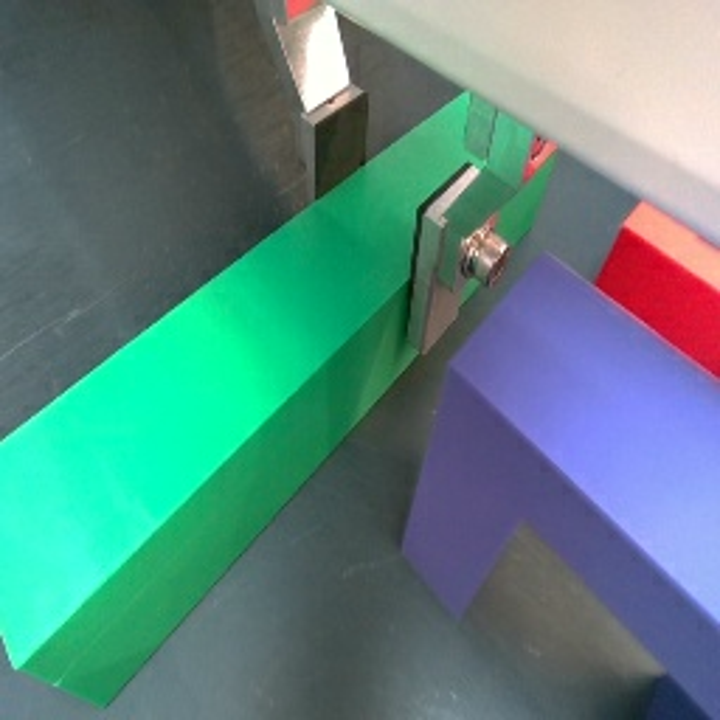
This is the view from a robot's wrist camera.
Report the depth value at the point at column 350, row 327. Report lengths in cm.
13.7 centimetres, roughly.
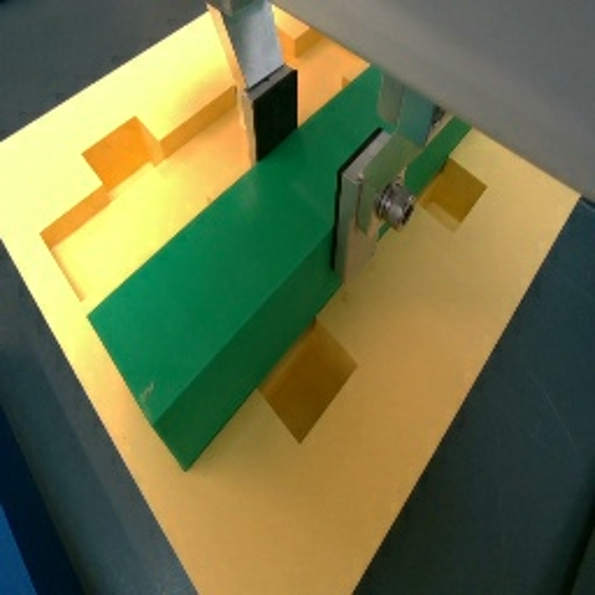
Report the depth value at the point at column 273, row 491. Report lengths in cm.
12.3 centimetres, roughly.
